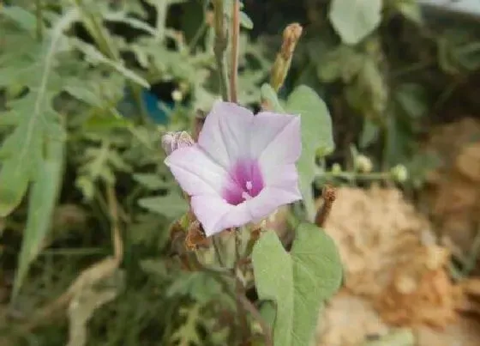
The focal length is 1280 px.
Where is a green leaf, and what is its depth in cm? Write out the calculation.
Location: (41, 208)
Endpoints: (14, 299), (58, 141)
Size in the image = √((58 − 14)² + (299 − 141)²) = 164 px
Actual size ≈ 5.0 cm
Depth = focal length × actual size ÷ size in the image = 1280 × 5.0 ÷ 164 = 39.0 cm
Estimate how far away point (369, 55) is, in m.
0.47
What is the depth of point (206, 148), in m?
0.30
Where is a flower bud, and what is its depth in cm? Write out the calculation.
Location: (285, 55)
Endpoints: (273, 88), (296, 23)
Size in the image = √((296 − 273)² + (88 − 23)²) = 69 px
Actual size ≈ 1.7 cm
Depth = focal length × actual size ÷ size in the image = 1280 × 1.7 ÷ 69 = 31.5 cm
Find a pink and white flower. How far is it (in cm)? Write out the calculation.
Location: (239, 166)
Endpoints: (191, 204), (299, 118)
Size in the image = √((299 − 191)² + (204 − 118)²) = 138 px
Actual size ≈ 3.2 cm
Depth = focal length × actual size ÷ size in the image = 1280 × 3.2 ÷ 138 = 29.7 cm
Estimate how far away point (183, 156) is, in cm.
29.4
